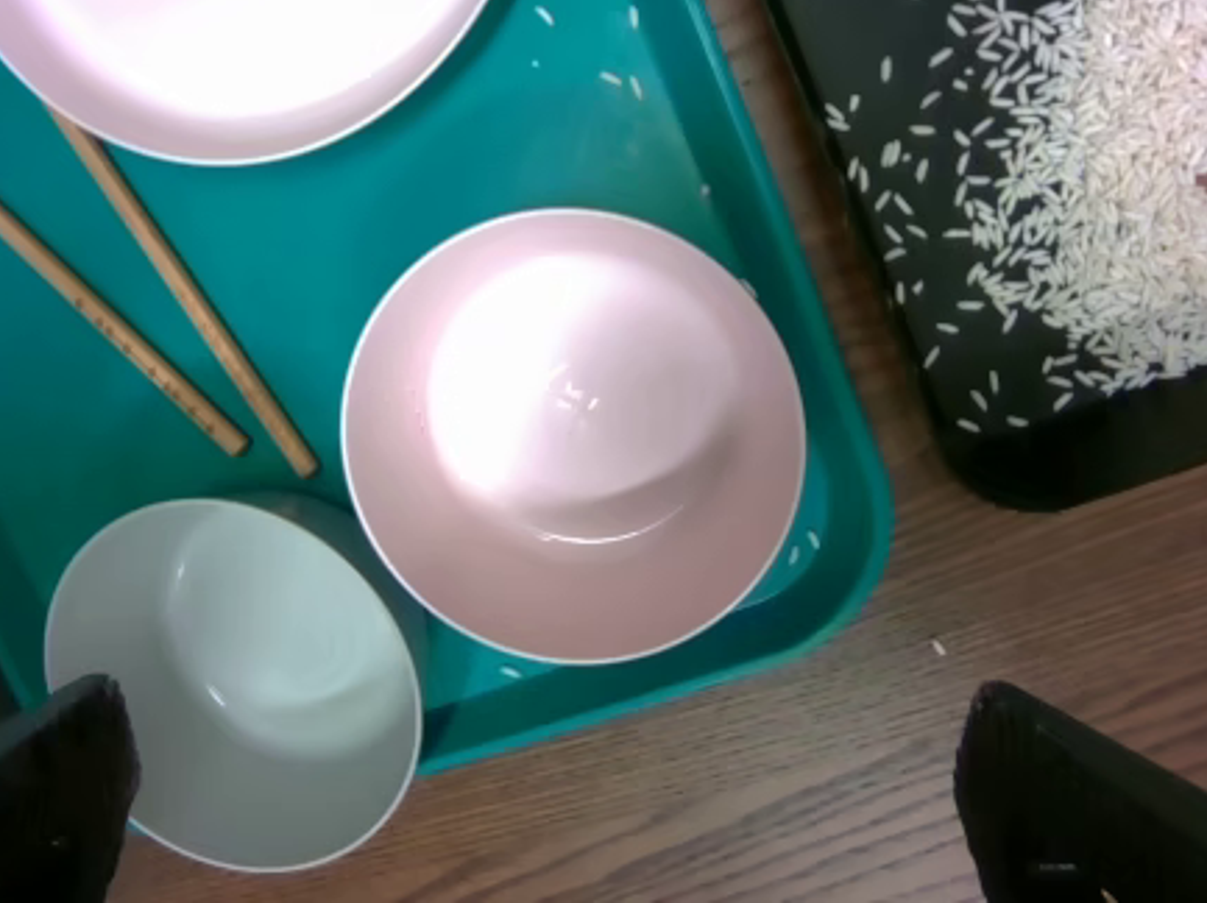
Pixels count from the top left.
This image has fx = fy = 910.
### State whether the teal tray at 37,441 lies to the right or left of the bowl at 570,427 as seen in the image.
left

### Is the bowl at 570,427 narrow enough to fit between fingers that open to 0.08 m? True or false?
false

